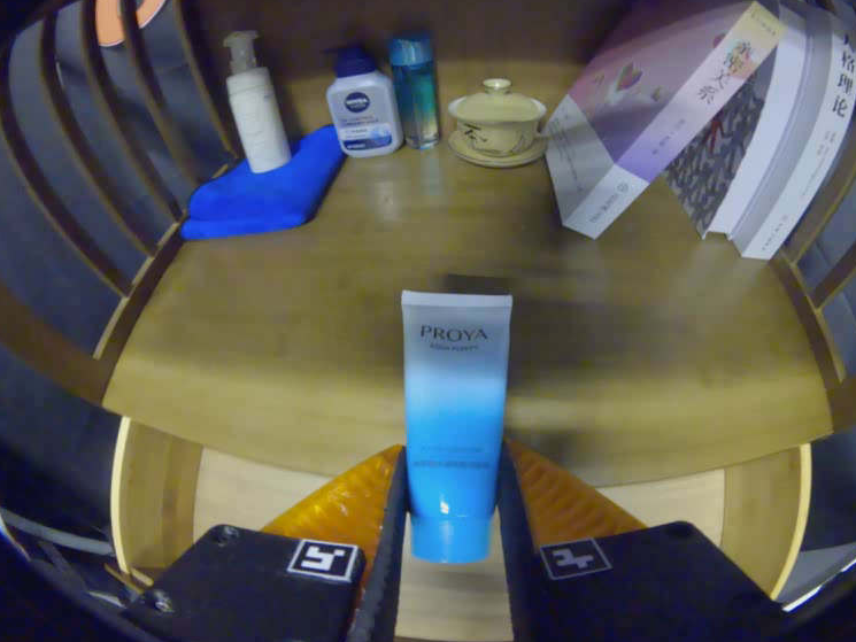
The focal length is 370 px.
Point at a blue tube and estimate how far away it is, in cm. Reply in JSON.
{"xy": [455, 411], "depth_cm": 12.3}
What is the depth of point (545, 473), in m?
0.11
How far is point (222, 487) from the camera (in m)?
0.24
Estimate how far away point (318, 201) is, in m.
0.33
